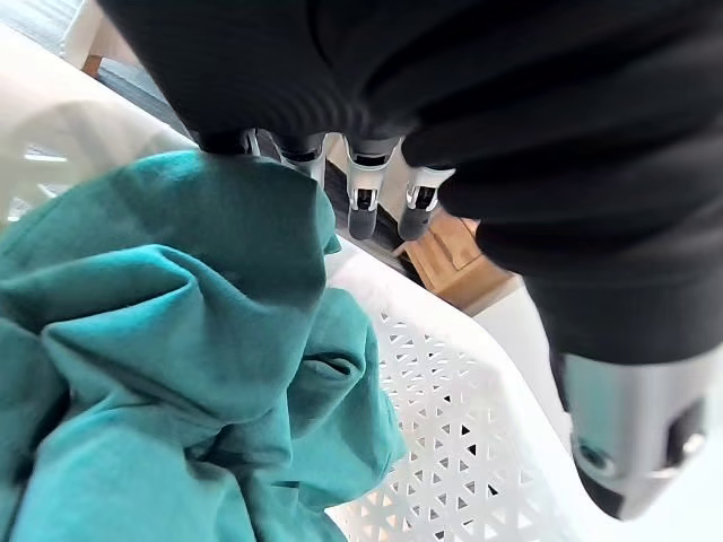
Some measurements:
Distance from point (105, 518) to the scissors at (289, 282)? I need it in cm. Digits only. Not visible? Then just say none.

none

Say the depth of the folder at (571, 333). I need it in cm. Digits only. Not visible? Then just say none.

none

